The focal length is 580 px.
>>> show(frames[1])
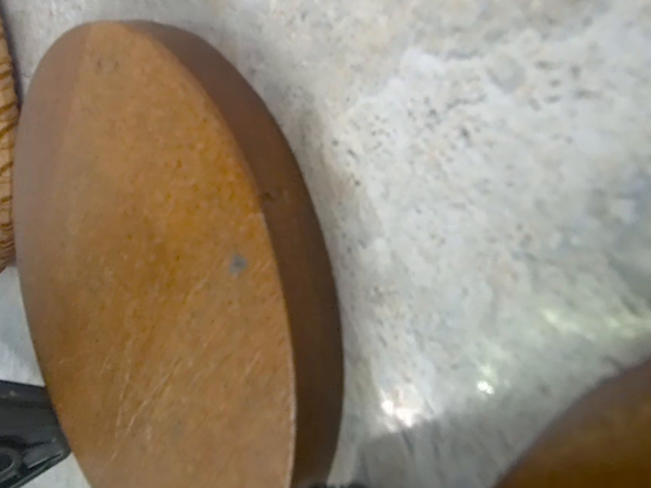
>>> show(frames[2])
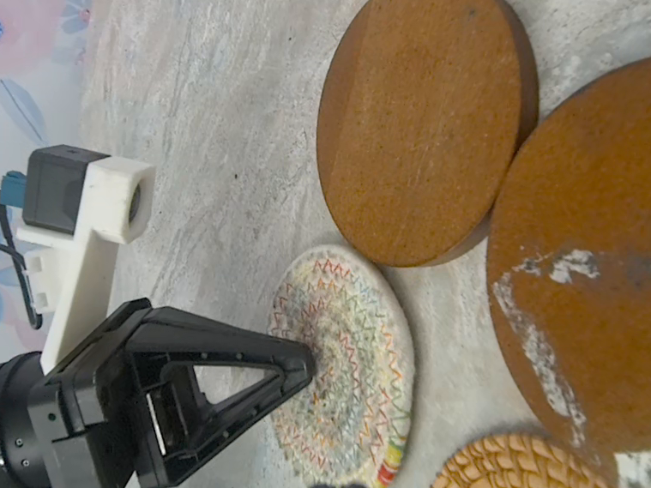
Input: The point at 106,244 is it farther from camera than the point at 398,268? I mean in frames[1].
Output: Yes
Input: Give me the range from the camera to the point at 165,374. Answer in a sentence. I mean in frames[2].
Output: The depth is 10 in.
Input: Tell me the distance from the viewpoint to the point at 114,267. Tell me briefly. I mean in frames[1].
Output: Depth: 5 in.
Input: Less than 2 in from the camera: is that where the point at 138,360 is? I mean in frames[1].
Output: No
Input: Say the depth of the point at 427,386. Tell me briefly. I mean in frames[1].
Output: Looks like 3 in.
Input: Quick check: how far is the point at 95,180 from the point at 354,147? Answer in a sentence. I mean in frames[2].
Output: They're about 4 in apart.
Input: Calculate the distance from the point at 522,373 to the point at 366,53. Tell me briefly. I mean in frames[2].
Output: 5 in or so.
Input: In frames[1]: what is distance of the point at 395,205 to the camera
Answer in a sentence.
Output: I'd say 3 in.
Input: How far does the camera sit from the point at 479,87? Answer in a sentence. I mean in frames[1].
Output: I'd say 3 in.
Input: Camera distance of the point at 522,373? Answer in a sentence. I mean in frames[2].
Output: It's 7 in away.
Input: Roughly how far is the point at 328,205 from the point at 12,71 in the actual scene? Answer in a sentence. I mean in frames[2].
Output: It comes to 22 in.
